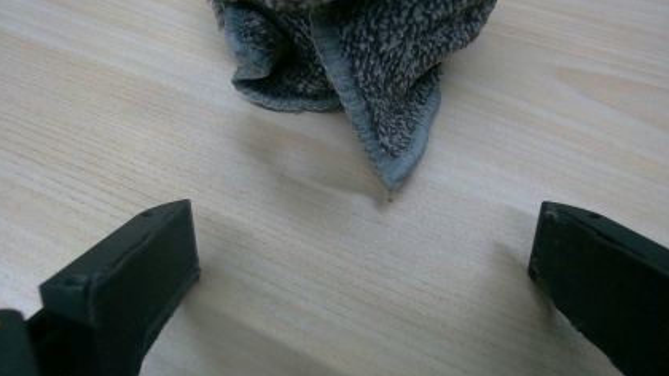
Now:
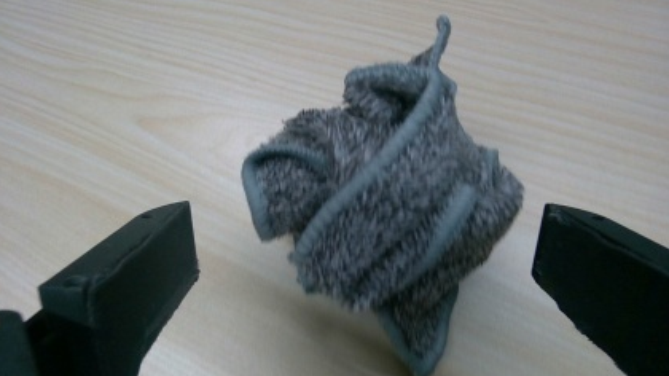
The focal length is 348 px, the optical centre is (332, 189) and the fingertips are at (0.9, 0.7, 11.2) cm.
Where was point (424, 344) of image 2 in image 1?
[398, 144]
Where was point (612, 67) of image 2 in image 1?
out of view
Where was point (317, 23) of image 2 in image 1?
out of view
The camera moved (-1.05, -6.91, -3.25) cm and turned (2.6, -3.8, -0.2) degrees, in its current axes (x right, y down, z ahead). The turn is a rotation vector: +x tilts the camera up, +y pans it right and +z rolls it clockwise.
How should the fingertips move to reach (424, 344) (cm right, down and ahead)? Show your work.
In image 1: (398, 144)
Lens distortion: small
Without the rotation = (398, 144) rotated by (-2.6, 3.8, 0.2) degrees = (422, 160)
Disparity in y = 160 - 344 = -184 px
Pixels from centre = 160 - 189 = -29 px
Depth = (focal length · move down - pixels from centre · move ahead) / disparity = (348 · (-6.91) - (-29) · (-3.25)) / (-184) = (-2404.68 - 94.25) / (-184) = -2498.93 / (-184) = 13.6 cm
Right of the camera = (x - centre x) · depth / focal length = (424 - 332) · 13.6 / 348 = 3.6 cm
Down from the camera = (y - centre y) · depth / focal length = (344 - 189) · 13.6 / 348 = 6.1 cm
Offset = (right, down, depth) - fingertips = (3.6, 6.1, 13.6) - (0.9, 0.7, 11.2) = (2.7, 5.4, 2.4) cm
Is that point where the fingertips would close? no
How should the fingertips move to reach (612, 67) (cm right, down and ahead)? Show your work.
In image 1: out of view, so can't triangulate
Depth by eye ≈ 21.6 cm
Right of the camera ≈ 17.6 cm
Down from the camera ≈ -7.6 cm
Offset = (right, down, depth) - fingertips = (17.6, -7.6, 21.6) - (0.9, 0.7, 11.2) = (16.7, -8.3, 10.4) cm
Is that point where the fingertips would close? no
